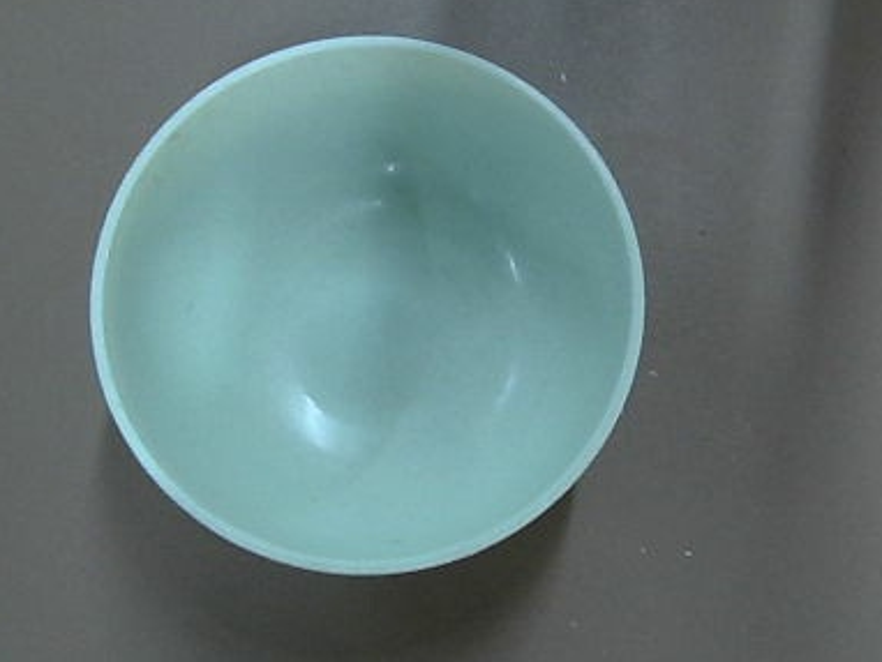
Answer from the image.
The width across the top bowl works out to 13.4 cm.
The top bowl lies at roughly 31.4 cm from the camera.
